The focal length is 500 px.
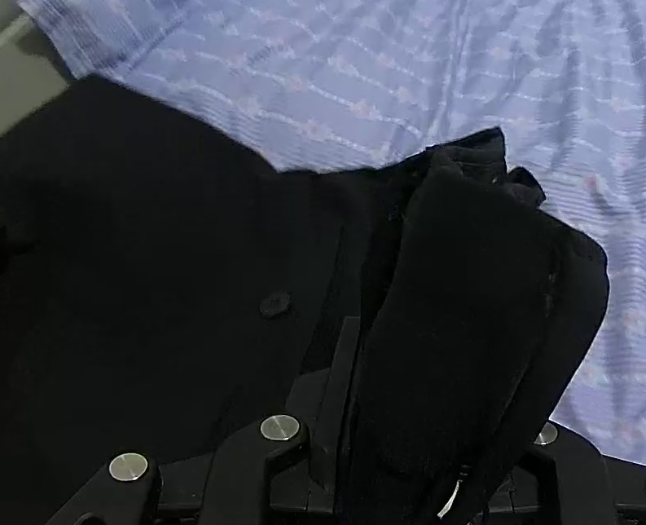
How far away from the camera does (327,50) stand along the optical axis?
0.618 meters

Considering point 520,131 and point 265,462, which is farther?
point 520,131

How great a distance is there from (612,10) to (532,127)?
14.33 inches

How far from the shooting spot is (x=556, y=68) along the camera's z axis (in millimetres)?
594

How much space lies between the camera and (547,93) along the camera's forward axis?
568 mm

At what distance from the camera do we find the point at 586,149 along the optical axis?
0.498 m

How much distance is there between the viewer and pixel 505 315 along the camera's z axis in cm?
6.0

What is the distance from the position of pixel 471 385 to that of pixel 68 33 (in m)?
0.743

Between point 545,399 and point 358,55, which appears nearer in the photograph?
point 545,399

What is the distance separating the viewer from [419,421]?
0.067m

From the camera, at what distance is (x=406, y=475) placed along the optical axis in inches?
2.76

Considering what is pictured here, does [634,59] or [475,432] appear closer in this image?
[475,432]

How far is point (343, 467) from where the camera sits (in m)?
0.075

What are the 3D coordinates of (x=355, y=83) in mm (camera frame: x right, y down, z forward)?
(37, -220, 597)

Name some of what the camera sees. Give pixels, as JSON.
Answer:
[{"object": "pants", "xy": [139, 292]}]

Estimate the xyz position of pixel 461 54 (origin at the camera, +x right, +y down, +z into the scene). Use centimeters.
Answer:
(19.2, -29.5, 65.6)

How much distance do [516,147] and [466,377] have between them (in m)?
0.523

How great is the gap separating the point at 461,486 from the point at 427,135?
0.538m
